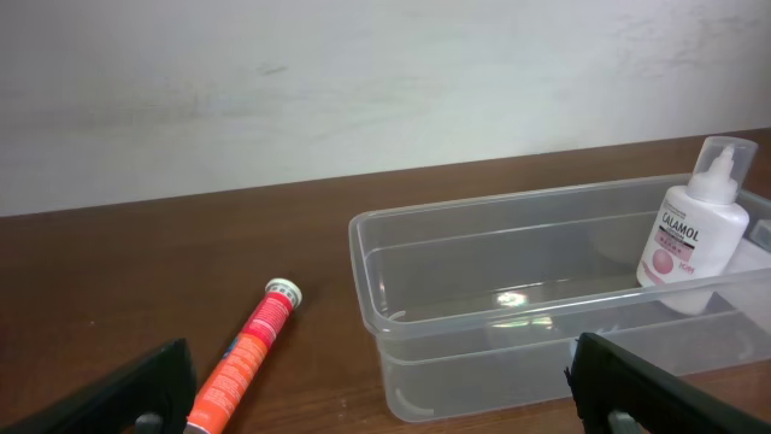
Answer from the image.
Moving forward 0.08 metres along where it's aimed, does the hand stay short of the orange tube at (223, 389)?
Yep.
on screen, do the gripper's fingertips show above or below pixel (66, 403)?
Above.
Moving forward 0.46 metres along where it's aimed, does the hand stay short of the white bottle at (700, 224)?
Nope.
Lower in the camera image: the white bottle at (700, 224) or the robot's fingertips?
The robot's fingertips.
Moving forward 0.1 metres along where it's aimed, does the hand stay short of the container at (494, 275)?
Yep.
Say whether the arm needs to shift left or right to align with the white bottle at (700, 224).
Right.
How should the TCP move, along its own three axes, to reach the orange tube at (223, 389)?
Left by 11 centimetres, then down by 15 centimetres, then forward by 11 centimetres.
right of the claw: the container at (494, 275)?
Yep.
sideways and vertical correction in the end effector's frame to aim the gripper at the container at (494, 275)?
Right by 10 centimetres, then down by 13 centimetres.
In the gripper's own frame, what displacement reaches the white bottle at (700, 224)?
Right by 24 centimetres, then down by 6 centimetres, then forward by 20 centimetres.
